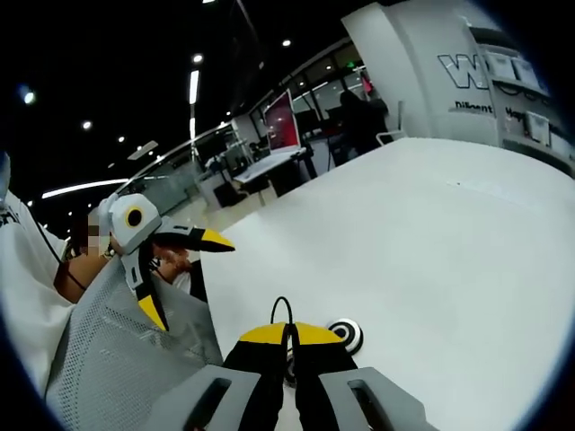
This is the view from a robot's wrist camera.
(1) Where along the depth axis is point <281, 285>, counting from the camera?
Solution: 28.4 cm
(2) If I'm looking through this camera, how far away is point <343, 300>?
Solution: 22.0 cm
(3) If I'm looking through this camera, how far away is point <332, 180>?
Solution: 61.6 cm
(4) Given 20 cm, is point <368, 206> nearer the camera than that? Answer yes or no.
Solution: no
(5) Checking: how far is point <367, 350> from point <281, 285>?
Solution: 16.5 cm
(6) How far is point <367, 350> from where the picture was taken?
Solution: 15.2 cm
